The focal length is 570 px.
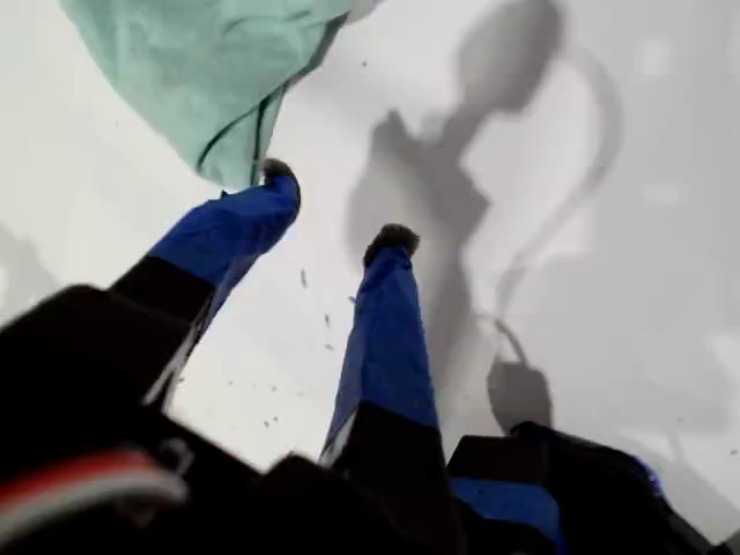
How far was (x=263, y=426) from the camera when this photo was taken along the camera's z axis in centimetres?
37.6

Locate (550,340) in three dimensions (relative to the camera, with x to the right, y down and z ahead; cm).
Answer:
(9.3, 3.2, 28.8)

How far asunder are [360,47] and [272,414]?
0.23m

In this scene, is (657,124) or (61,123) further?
(61,123)

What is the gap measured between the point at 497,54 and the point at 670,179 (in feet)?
0.30

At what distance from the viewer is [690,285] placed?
24.8cm

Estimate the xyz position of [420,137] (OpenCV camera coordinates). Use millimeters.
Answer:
(27, -71, 287)

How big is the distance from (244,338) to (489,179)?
189 mm

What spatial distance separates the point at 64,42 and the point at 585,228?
1.117ft

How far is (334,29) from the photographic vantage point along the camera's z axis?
285mm

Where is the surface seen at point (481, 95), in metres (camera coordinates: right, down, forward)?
(0.054, -0.085, 0.266)

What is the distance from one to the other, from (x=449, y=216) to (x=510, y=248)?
0.115 ft

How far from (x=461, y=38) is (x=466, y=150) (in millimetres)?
51

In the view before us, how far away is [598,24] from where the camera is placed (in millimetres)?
234

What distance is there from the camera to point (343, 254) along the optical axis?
332 millimetres

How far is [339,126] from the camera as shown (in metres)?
0.30

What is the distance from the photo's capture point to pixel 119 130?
0.37 m

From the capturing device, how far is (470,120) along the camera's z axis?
272 millimetres

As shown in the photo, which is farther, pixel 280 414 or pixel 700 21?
pixel 280 414

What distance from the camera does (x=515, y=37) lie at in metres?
0.25

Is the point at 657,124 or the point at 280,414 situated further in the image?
the point at 280,414
